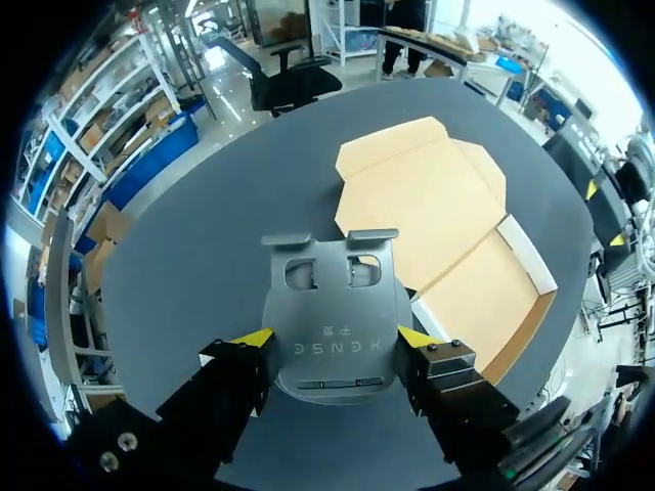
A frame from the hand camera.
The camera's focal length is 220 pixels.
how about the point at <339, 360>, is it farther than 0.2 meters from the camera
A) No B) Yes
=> A
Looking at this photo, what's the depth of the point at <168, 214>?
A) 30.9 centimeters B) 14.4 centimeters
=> A
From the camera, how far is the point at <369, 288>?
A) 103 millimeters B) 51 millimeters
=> A
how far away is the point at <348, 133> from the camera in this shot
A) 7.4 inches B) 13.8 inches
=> B
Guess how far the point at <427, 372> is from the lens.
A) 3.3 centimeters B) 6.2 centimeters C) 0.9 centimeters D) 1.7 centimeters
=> B
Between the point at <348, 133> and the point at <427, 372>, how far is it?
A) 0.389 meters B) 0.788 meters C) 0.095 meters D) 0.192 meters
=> A
